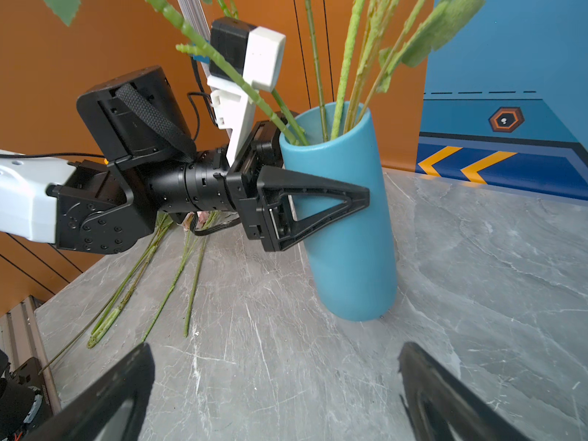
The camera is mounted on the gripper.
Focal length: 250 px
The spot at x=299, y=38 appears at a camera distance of 0.572 m.
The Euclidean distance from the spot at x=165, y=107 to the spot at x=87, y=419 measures 0.194 m.
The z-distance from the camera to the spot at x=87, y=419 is 0.062 m.
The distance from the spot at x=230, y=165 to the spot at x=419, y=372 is 0.173 m.
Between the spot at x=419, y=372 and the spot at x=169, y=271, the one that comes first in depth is the spot at x=419, y=372.
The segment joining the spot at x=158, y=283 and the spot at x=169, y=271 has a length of 0.033 m.
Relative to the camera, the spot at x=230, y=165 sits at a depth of 0.201 m.
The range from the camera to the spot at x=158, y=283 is 0.504 m.
